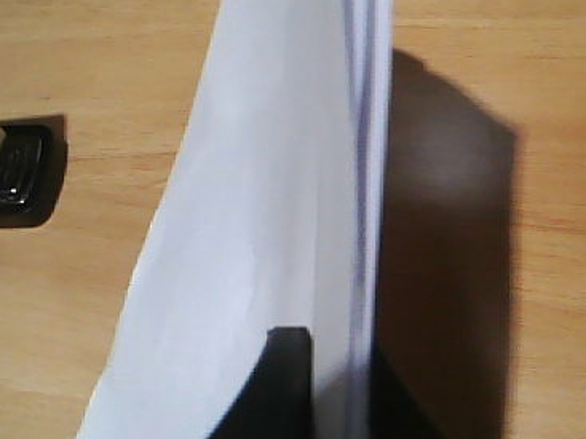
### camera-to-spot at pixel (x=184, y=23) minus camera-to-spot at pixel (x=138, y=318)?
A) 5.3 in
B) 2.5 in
B) 2.5 in

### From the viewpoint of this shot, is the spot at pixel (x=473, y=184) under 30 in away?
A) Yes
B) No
A) Yes

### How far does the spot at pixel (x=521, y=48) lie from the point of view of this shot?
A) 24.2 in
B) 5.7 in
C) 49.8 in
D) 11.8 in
D) 11.8 in

